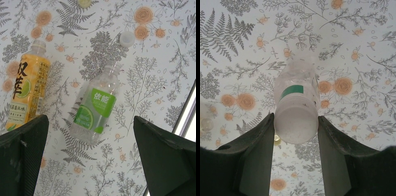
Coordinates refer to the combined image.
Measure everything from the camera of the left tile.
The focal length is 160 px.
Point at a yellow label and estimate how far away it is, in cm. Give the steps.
Location: (27, 96)
Edges: (13, 91), (43, 98)
Apparent size = √((43 - 13)² + (98 - 91)²) = 31 px
Physical size ≈ 5.9 cm
Depth = focal length × physical size / apparent size = 160 × 5.9 / 31 = 30.5 cm
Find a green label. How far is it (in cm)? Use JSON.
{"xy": [96, 108], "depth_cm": 28.2}
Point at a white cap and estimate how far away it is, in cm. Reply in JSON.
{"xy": [125, 38], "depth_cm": 34.9}
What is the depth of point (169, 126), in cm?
30.8
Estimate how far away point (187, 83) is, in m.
0.313
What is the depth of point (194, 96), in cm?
30.7
